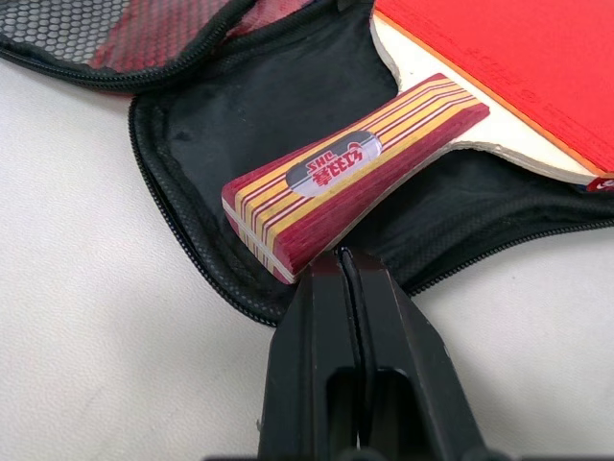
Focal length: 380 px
Prompt: Please report the distance between the lens and the point at (537, 77). In m, please. Digits only.
Response: 0.131

Prompt: If I'm looking through this camera, how far away is the point at (147, 325), in m? Digits only.
Response: 0.108

Prompt: depth from camera for the point at (290, 250)
In m, please. Digits only.
Response: 0.092

Prompt: How far back from the lens is the point at (527, 384), in m? Digits only.
Response: 0.099

